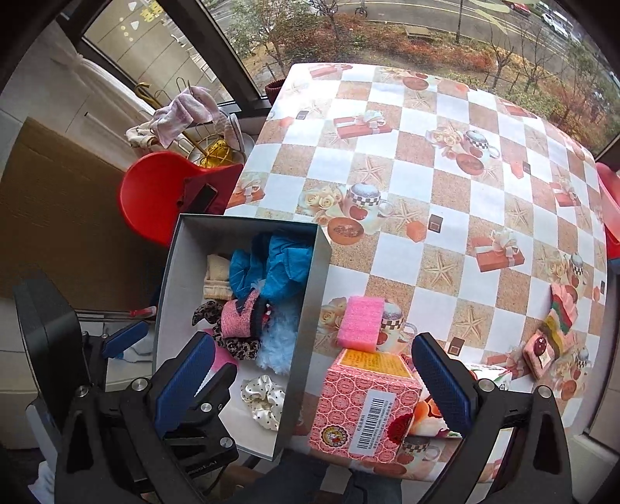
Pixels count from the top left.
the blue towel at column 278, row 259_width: 0.078 metres
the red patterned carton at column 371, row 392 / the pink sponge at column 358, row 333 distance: 0.106 metres
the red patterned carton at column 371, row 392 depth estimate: 0.158 metres
